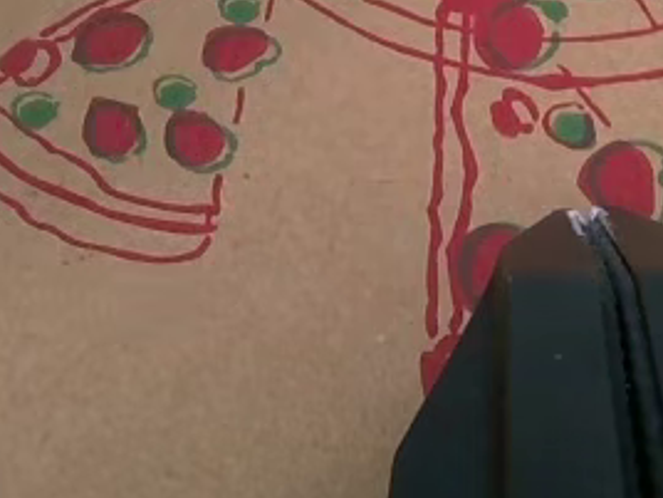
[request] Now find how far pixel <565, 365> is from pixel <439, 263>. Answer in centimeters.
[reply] 3.3 centimeters
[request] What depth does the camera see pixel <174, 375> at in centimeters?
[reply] 9.3 centimeters
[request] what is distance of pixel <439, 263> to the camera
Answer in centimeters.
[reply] 10.2 centimeters
